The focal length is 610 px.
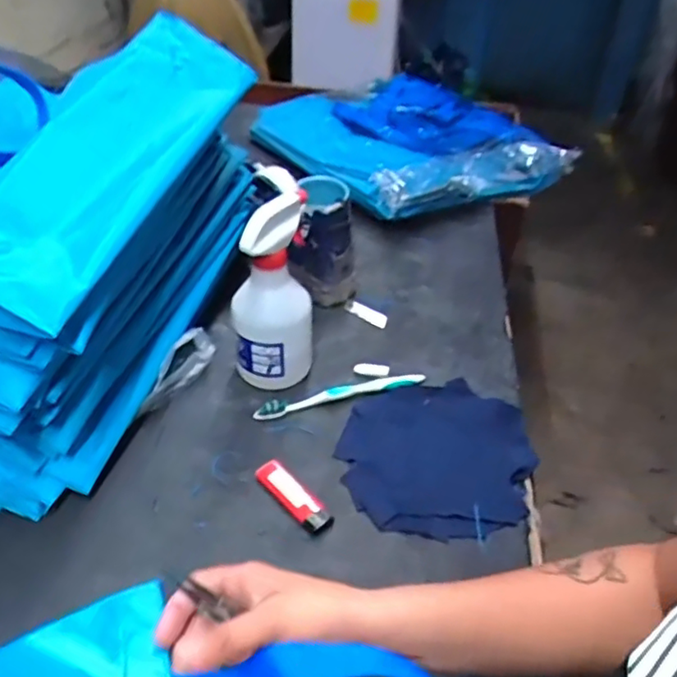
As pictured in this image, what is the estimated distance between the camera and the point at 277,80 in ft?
6.281

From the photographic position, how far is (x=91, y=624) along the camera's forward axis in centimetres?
41.7

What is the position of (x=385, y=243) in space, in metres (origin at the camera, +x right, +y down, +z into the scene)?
(0.065, -0.133, 0.850)

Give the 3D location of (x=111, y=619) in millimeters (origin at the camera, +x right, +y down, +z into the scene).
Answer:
(-155, 191, 416)

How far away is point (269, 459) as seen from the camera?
55.7cm

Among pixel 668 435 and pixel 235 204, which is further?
pixel 668 435

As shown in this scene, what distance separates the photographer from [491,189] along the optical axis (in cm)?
94.6

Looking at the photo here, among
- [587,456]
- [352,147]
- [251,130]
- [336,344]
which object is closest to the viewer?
[336,344]

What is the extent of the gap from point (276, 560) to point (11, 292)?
0.925 feet

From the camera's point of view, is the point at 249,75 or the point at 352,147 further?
the point at 352,147

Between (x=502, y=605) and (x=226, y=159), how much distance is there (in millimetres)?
537

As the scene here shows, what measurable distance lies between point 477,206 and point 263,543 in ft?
2.109

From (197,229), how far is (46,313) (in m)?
0.288

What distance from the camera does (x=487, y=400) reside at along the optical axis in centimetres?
62.1

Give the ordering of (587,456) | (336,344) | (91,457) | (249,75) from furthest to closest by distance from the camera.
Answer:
(587,456) > (336,344) > (249,75) > (91,457)

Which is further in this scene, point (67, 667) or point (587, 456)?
point (587, 456)

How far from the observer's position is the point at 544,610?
0.365m

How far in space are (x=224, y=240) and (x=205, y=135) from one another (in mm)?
174

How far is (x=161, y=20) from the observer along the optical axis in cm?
61.3

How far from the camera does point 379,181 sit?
838 mm

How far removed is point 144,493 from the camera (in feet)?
1.736

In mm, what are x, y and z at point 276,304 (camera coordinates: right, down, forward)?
(-59, -33, 582)

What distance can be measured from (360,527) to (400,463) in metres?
0.071
